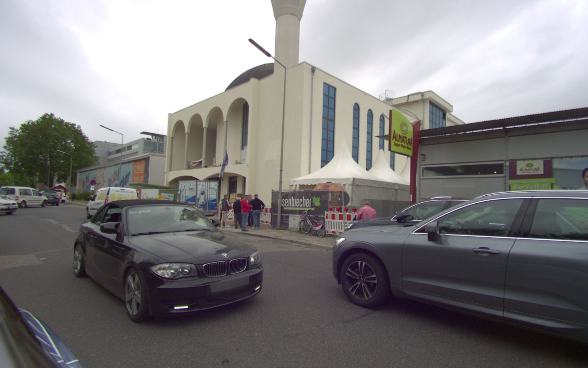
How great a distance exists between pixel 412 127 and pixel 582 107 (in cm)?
598

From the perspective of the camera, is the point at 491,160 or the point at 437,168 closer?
the point at 491,160

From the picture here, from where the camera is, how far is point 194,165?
34.5 meters

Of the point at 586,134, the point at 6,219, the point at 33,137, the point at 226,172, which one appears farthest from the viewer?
the point at 33,137

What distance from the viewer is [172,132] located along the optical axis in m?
39.0

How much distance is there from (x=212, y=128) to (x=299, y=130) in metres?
21.9

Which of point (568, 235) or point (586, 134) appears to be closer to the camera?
point (568, 235)

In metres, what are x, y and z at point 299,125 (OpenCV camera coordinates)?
(0.80, -4.22, 23.24)

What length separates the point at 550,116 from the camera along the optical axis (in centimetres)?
1159

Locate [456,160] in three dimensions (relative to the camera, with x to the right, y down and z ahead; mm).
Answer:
(7986, -1028, 14637)

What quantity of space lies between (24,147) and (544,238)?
104 metres

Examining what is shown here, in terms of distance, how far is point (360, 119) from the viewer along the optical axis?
28.7m

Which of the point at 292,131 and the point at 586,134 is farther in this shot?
the point at 292,131

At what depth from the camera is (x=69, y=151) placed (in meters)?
79.9

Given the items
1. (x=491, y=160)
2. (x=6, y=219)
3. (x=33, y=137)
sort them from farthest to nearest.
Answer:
(x=33, y=137)
(x=6, y=219)
(x=491, y=160)

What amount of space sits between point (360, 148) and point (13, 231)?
81.0 feet

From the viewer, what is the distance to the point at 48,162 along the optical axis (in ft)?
260

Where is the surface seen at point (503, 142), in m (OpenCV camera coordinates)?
(9.34, -1.72, 13.36)

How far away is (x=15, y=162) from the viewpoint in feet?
252

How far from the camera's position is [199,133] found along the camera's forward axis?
4192cm

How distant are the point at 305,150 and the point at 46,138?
8403 centimetres

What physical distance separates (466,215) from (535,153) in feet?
40.1

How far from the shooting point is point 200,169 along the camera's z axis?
33.8 metres
